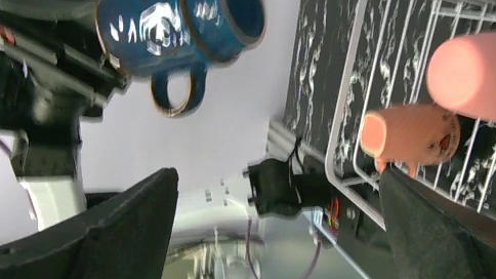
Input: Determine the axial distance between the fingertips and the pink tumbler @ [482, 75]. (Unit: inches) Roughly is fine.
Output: About 5 in
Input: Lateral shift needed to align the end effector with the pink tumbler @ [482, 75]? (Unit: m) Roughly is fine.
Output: Right by 0.14 m
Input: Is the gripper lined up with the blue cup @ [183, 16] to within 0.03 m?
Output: Nope
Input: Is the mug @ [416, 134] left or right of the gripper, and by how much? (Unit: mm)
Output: Right by 136 mm
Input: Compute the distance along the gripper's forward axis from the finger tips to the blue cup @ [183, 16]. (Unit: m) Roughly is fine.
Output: About 0.09 m
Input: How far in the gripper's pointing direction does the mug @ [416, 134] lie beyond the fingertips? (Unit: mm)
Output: About 166 mm
